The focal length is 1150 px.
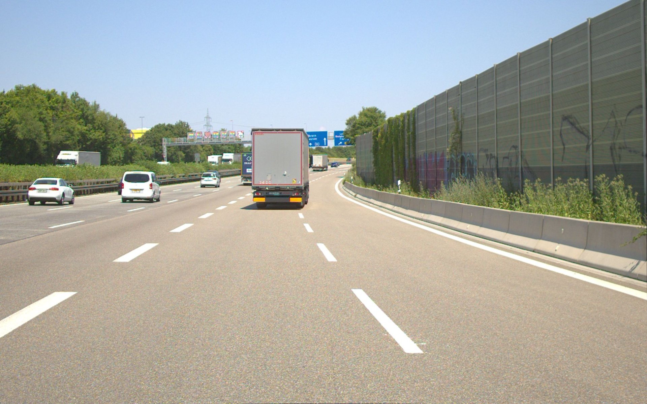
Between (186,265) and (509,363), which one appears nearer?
(509,363)

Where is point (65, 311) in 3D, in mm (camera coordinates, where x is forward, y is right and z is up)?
(13362, -2964, -1308)

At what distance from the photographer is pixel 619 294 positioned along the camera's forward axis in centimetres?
1589

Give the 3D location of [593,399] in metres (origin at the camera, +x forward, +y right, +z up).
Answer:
(8.19, 1.93, -1.42)

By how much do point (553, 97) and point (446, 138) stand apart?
2282cm

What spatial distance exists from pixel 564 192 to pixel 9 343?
18.6m

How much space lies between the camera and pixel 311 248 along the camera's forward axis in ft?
83.4

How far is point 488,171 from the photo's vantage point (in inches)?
1741

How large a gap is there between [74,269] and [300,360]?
10299mm

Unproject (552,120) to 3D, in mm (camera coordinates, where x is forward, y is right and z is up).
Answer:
(33447, 6696, 2242)

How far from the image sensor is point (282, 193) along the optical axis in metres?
55.8

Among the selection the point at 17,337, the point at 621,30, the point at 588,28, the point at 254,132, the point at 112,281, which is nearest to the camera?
the point at 17,337

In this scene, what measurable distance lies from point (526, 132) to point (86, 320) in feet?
85.8

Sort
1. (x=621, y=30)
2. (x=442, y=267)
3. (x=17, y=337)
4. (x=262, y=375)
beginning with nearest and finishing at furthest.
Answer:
(x=262, y=375) < (x=17, y=337) < (x=442, y=267) < (x=621, y=30)

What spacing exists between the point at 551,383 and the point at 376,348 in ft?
7.18

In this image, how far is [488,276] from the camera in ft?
61.7

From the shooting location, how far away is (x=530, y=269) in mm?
20315

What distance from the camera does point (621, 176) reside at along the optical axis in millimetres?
26820

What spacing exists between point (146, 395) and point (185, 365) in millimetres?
1264

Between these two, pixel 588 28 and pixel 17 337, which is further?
pixel 588 28

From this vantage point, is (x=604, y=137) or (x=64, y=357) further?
(x=604, y=137)

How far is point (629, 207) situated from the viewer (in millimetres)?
22282

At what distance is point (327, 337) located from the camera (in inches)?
445
